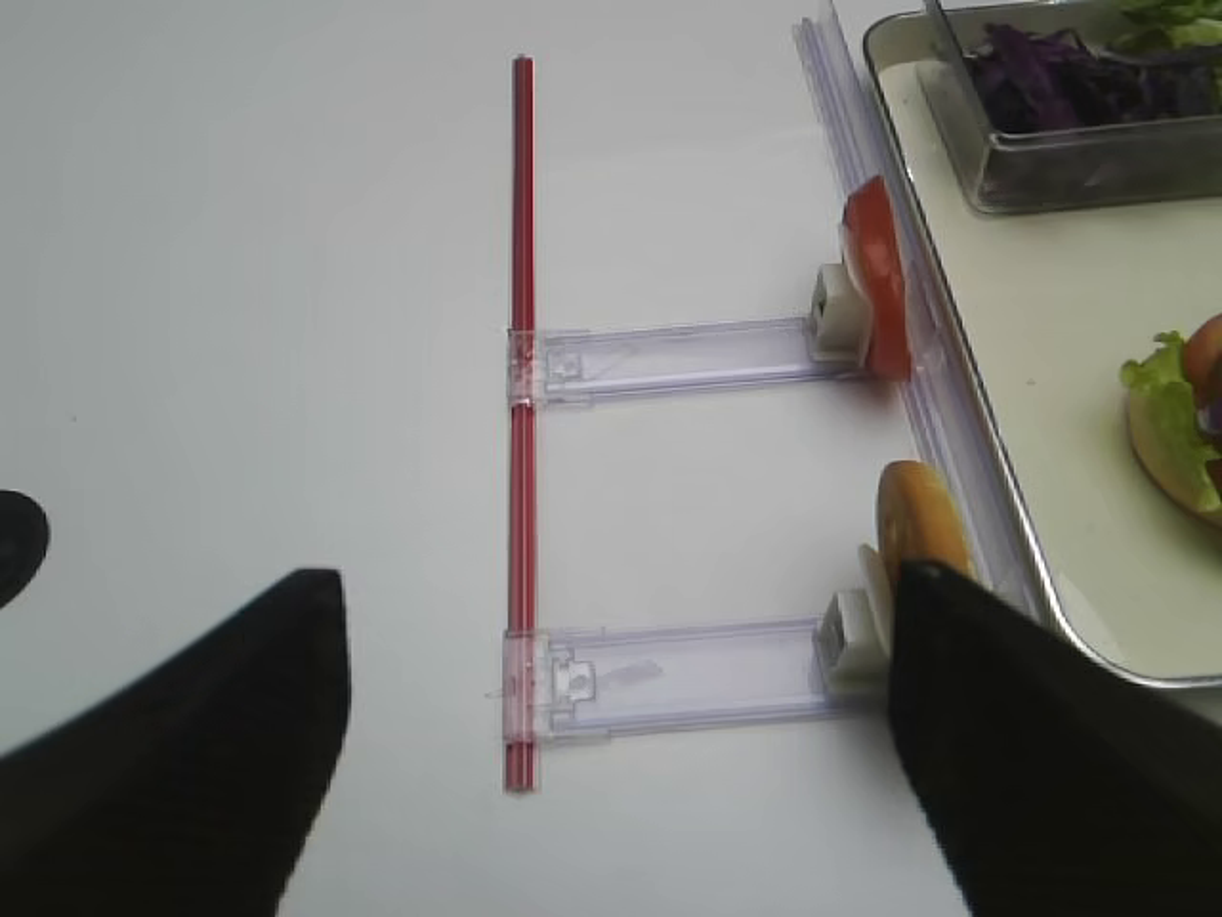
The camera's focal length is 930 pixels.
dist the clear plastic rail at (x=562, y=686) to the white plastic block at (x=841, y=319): 7.1 inches
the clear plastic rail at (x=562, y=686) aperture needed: 1.4 inches
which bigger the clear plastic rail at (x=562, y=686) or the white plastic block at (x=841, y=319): the clear plastic rail
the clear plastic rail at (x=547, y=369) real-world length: 5.8 inches
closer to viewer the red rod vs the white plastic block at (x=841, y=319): the red rod
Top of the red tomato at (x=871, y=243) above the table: 2.4 inches
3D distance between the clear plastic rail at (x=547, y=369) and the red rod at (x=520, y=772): 6.7 inches
